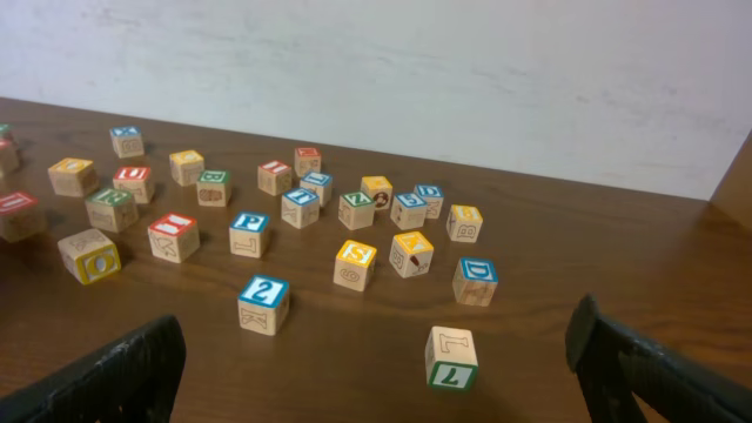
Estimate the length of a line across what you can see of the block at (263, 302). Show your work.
True size ≈ 4.2 cm
Opposite edges: (256, 332), (270, 277)
Size in the image = √((270 − 256)² + (332 − 277)²) = 57 px
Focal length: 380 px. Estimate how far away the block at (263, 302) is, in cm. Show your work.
Distance = focal length × true size / size in the image = 380 × 4.2 / 57 = 28.0 cm
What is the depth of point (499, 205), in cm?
52.3
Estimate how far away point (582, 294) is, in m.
0.38
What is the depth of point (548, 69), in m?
0.54
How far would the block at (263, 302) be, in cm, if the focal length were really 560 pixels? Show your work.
Distance = focal length × true size / size in the image = 560 × 4.2 / 57 = 41.3 cm
